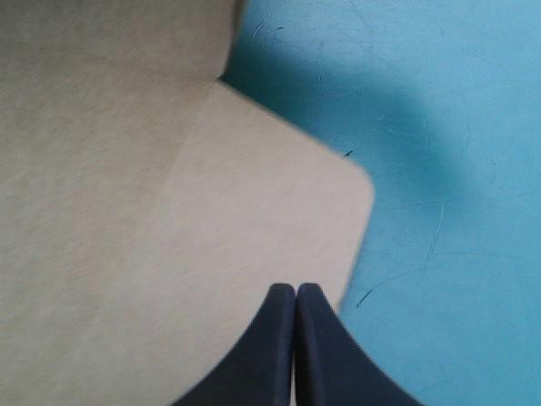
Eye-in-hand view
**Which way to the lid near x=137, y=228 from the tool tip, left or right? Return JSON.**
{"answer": "left"}

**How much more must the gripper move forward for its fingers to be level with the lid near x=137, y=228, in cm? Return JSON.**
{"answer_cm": 11.2}

